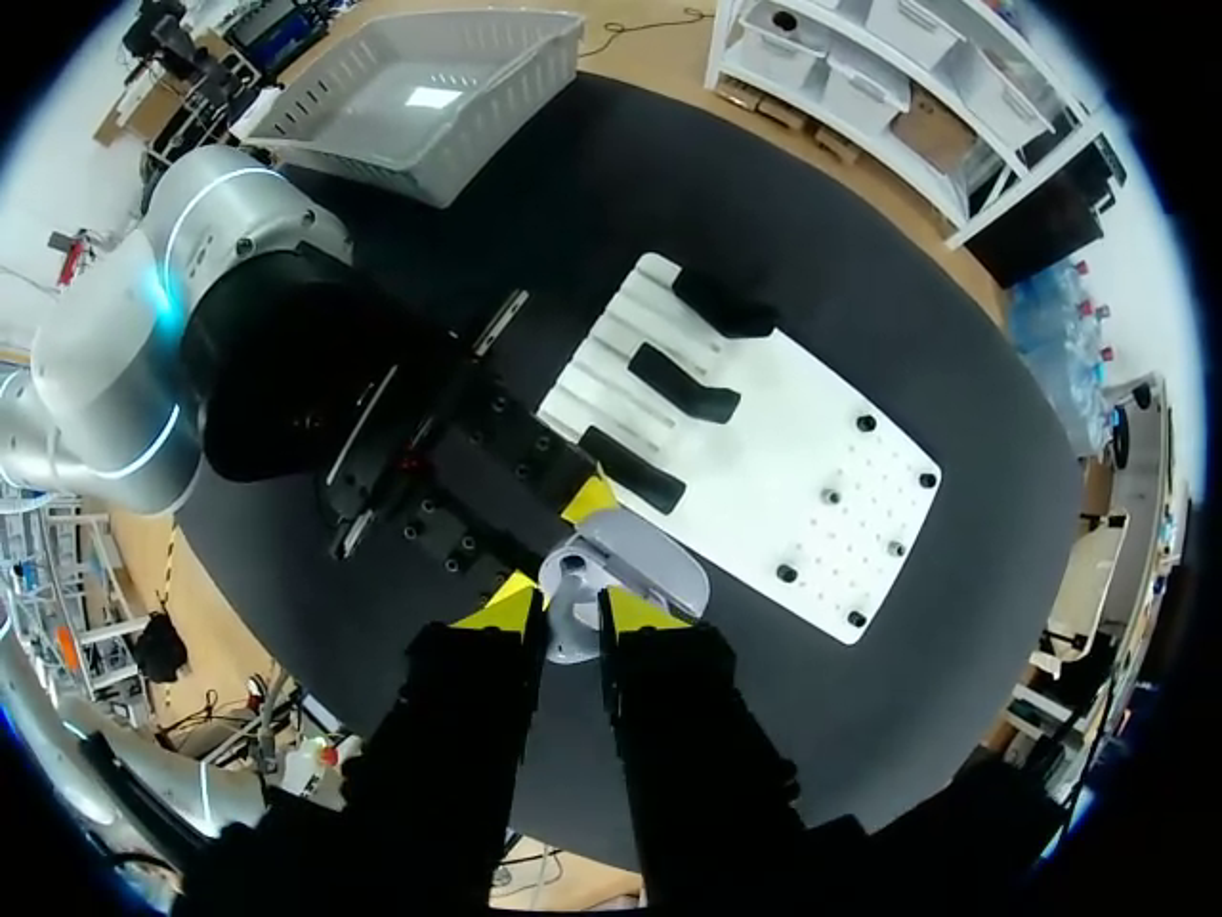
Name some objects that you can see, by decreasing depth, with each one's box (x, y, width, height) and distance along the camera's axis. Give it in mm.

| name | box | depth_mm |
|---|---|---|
| cardboard box | [813, 124, 48, 42] | 969 |
| white perforated board | [538, 254, 403, 390] | 243 |
| black plastic part | [672, 267, 105, 71] | 228 |
| black plastic part | [628, 342, 113, 82] | 222 |
| black plastic part | [579, 426, 106, 88] | 221 |

